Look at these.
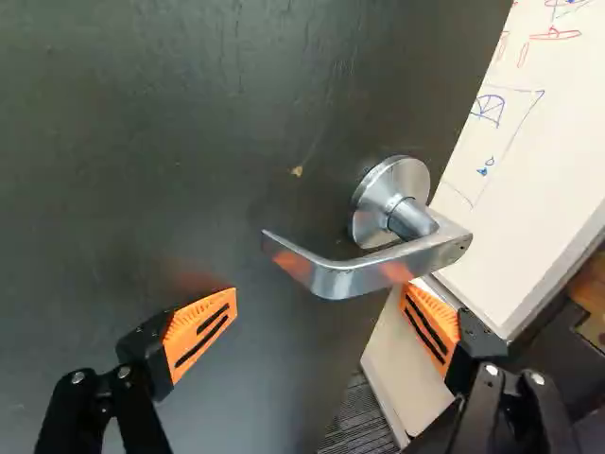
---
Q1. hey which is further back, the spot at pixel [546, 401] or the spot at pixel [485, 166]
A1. The spot at pixel [485, 166]

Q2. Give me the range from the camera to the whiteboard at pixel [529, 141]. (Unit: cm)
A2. Approx. 41.0 centimeters

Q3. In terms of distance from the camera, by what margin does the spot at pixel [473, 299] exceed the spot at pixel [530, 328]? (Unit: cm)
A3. Approx. 10.1 centimeters

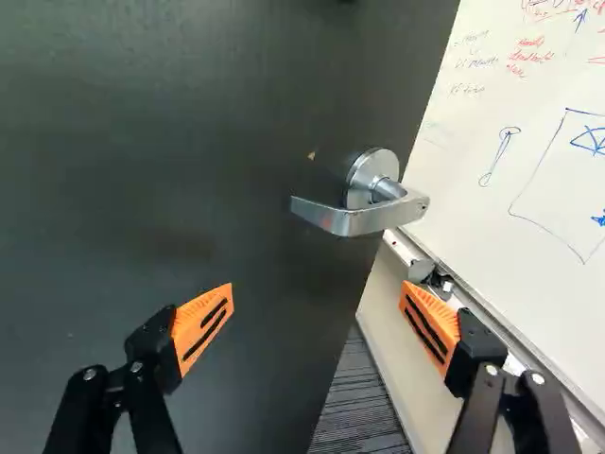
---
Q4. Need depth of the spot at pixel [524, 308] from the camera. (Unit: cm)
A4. Approx. 48.5 centimeters

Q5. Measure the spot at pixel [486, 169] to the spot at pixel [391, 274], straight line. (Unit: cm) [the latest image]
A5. Approx. 65.0 centimeters

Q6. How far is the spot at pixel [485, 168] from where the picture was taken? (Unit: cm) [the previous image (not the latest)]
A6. Approx. 48.6 centimeters

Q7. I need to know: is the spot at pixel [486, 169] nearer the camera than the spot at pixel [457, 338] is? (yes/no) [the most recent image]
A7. No

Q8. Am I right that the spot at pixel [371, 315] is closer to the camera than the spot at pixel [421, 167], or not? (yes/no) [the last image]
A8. No

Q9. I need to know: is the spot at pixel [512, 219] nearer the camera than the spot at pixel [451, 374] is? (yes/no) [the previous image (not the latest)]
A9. No

